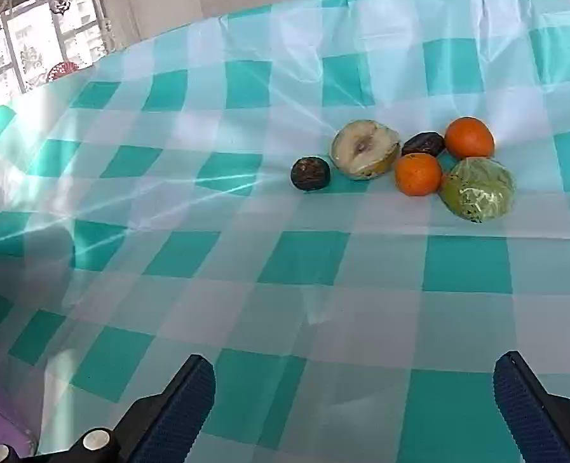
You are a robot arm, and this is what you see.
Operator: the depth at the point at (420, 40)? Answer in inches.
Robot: Approximately 13.1 in.
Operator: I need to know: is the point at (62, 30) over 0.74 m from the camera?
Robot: Yes.
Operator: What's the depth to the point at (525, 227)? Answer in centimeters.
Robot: Approximately 24.6 cm.
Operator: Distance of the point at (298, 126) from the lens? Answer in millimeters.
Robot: Approximately 401 mm.
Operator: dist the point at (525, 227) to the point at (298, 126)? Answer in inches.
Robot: Approximately 9.7 in.
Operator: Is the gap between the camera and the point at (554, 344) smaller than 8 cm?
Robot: No.
